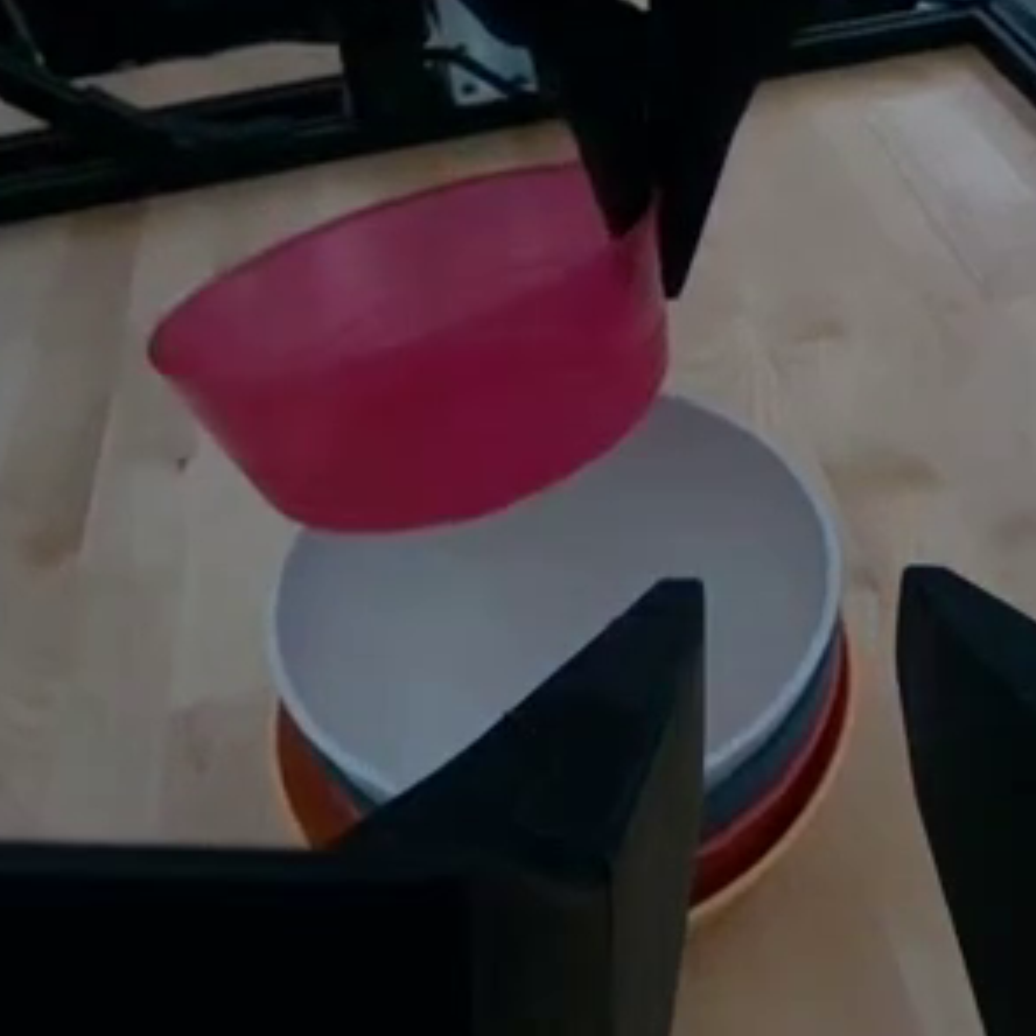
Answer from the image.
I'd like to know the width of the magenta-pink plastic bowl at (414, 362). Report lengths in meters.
0.099 m.

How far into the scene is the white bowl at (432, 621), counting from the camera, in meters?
0.334 m.

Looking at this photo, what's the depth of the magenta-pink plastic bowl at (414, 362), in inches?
8.6 in.

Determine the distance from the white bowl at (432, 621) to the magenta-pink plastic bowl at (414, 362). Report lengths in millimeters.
137 mm.

